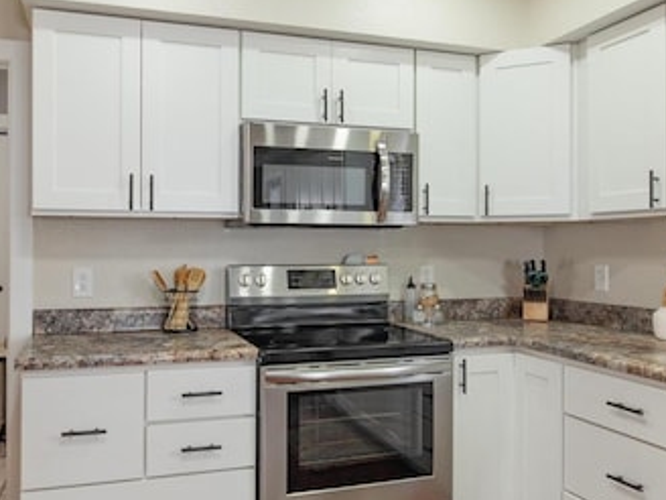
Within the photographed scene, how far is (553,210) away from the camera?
9.15ft

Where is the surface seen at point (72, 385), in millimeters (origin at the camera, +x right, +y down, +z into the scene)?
(-870, 448, 2033)

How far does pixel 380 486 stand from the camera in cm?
235

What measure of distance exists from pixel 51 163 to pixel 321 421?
1394 millimetres

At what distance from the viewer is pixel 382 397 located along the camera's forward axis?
2376 millimetres

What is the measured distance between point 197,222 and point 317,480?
1.21 metres

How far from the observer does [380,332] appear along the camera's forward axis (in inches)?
105

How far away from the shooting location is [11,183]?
249 centimetres

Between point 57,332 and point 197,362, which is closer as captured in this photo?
point 197,362

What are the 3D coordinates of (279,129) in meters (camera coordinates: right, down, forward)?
(-0.22, -0.49, 2.50)

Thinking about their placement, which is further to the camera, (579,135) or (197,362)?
(579,135)

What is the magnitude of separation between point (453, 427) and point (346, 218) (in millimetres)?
941

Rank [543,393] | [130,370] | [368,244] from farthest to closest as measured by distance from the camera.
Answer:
[368,244]
[543,393]
[130,370]

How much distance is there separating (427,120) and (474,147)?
10.6 inches

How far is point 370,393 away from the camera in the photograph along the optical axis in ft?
7.71

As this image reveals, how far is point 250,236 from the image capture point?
2.85 metres

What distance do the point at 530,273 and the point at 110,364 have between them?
2.06 meters

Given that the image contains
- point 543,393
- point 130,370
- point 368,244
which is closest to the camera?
point 130,370

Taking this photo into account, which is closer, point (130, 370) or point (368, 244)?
point (130, 370)

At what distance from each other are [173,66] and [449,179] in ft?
4.30

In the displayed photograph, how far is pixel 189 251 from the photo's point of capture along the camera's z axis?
2.75 m

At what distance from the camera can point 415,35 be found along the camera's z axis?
2702mm

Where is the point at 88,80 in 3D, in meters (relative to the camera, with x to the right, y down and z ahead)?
(-0.94, -0.65, 2.32)
